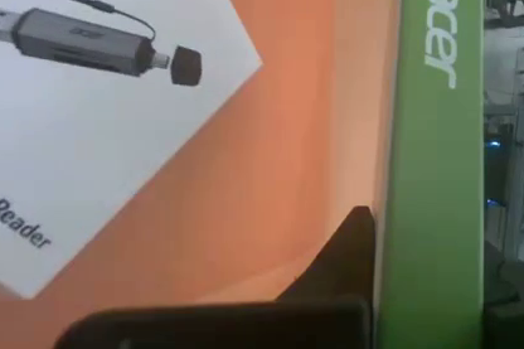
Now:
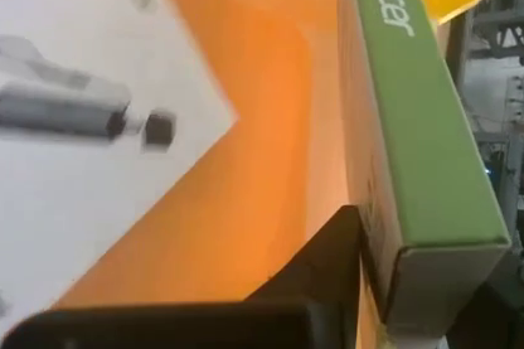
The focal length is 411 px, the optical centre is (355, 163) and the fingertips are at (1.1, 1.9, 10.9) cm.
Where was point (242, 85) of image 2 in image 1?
[264, 30]
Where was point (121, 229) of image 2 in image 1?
[150, 171]
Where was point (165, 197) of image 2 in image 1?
[190, 143]
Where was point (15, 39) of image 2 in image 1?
out of view
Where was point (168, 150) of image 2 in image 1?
[194, 90]
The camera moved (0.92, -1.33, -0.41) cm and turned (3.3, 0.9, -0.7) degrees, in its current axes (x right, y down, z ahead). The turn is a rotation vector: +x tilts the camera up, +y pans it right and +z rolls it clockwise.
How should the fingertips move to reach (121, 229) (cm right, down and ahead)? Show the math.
Match in image 1: (150, 171)
Lens distortion: small
Corrected for the turn = (150, 171) rotated by (-3.3, -0.9, 0.7) degrees = (141, 192)
Shift in y = 192 - 229 = -37 px
Pixels from centre = 192 - 163 = 29 px
Depth = (focal length * move down - pixels from centre * move ahead) / shift = (411 * (-1.33) - 29 * (-0.41)) / (-37) = (-546.63 - (-11.89)) / (-37) = -534.74 / (-37) = 14.5 cm
Right of the camera = (x - centre x) * depth / focal length = (121 - 355) * 14.5 / 411 = -8.3 cm
Down from the camera = (y - centre y) * depth / focal length = (229 - 163) * 14.5 / 411 = 2.3 cm
Offset = (right, down, depth) - fingertips = (-8.3, 2.3, 14.5) - (1.1, 1.9, 10.9) = (-9.4, 0.4, 3.6) cm
Is that point where the fingertips would close? no
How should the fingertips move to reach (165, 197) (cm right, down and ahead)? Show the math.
Match in image 1: (190, 143)
Lens distortion: small
Corrected for the turn = (190, 143) rotated by (-3.3, -0.9, 0.7) degrees = (183, 165)
Shift in y = 165 - 197 = -32 px
Pixels from centre = 165 - 163 = 2 px
Depth = (focal length * move down - pixels from centre * move ahead) / shift = (411 * (-1.33) - 2 * (-0.41)) / (-32) = (-546.63 - (-0.82)) / (-32) = -545.81 / (-32) = 17.1 cm
Right of the camera = (x - centre x) * depth / focal length = (165 - 355) * 17.1 / 411 = -7.9 cm
Down from the camera = (y - centre y) * depth / focal length = (197 - 163) * 17.1 / 411 = 1.4 cm
Offset = (right, down, depth) - fingertips = (-7.9, 1.4, 17.1) - (1.1, 1.9, 10.9) = (-9.0, -0.5, 6.2) cm
Is that point where the fingertips would close? no
